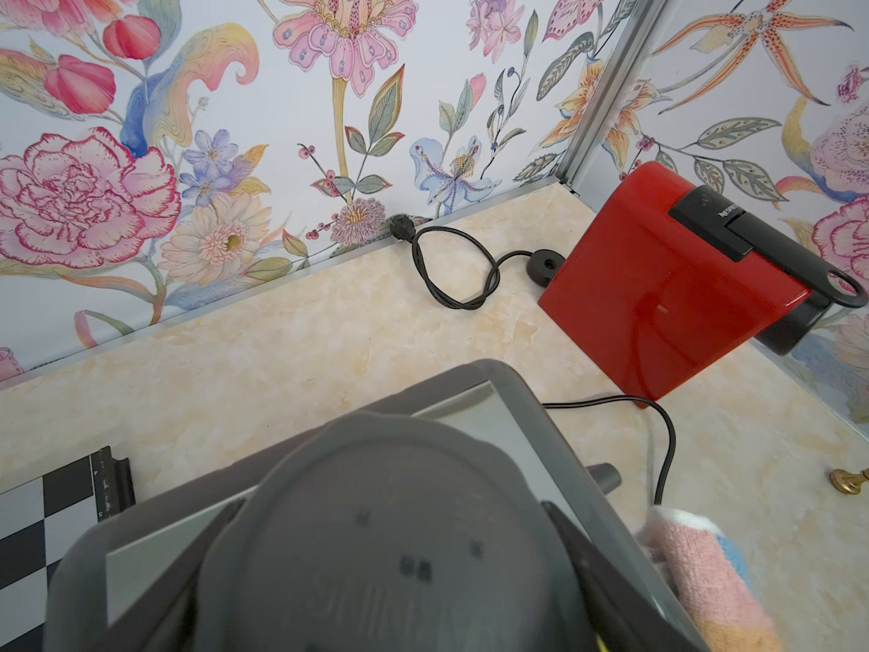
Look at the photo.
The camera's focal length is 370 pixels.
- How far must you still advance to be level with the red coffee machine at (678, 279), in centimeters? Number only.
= 28.0
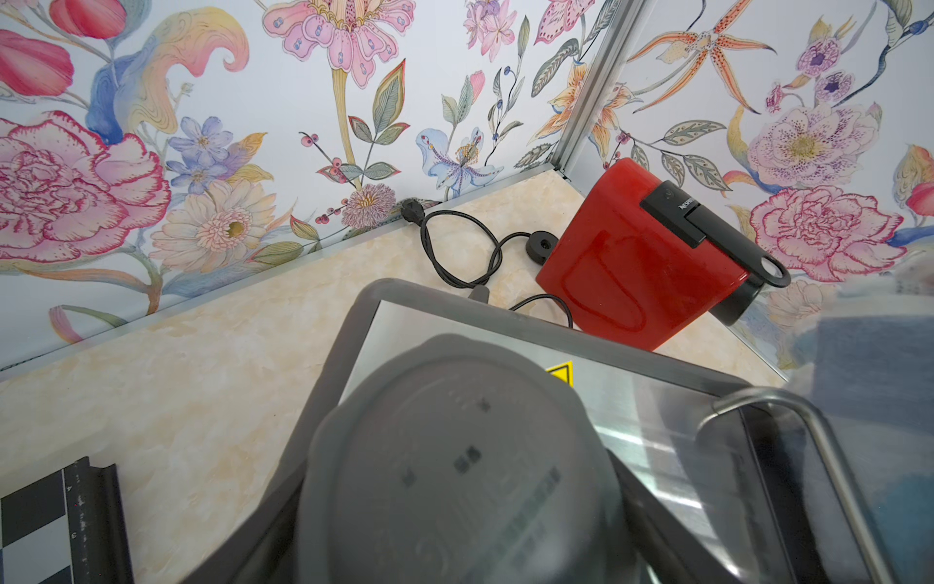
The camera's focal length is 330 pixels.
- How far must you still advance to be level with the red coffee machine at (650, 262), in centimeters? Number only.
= 28.5
